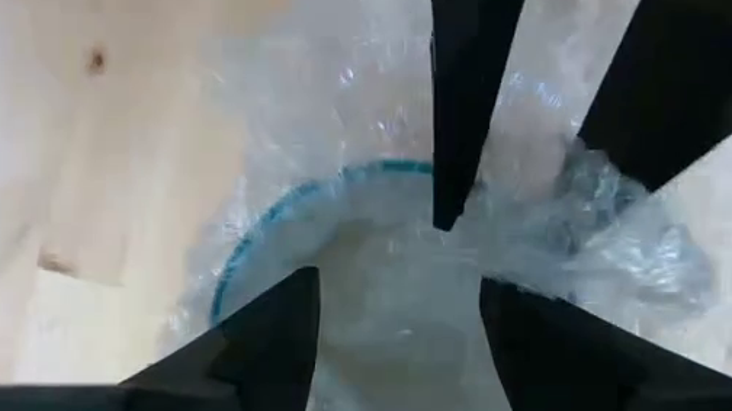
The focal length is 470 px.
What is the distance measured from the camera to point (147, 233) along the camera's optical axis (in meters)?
0.211

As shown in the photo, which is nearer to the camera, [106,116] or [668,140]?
[668,140]

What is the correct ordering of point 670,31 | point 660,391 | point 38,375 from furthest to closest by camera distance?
point 38,375 → point 670,31 → point 660,391

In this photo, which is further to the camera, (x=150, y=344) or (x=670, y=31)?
(x=150, y=344)

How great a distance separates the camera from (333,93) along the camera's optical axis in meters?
0.214

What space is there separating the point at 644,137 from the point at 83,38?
0.230 meters

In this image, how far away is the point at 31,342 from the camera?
20.8cm

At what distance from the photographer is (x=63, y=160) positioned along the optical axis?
21.1cm

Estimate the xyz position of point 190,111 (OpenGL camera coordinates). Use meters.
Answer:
(-0.079, 0.043, -0.213)

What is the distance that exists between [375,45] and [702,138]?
0.157 meters

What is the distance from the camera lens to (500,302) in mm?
95

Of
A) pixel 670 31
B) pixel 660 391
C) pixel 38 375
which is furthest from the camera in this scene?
pixel 38 375

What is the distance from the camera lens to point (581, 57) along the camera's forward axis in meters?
0.215

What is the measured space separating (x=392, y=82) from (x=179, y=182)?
0.350 feet

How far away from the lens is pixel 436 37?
79 millimetres

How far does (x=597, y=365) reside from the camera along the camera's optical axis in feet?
0.211

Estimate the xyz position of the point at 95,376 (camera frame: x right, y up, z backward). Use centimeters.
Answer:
(-12.2, -7.7, -20.9)

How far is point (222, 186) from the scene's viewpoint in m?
0.212

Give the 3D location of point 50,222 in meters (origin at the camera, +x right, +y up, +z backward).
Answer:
(-0.143, -0.008, -0.210)

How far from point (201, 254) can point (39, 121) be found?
95 millimetres

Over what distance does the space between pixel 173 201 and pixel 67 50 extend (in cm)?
8.5

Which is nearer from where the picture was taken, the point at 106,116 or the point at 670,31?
the point at 670,31

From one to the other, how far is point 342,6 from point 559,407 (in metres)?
0.192
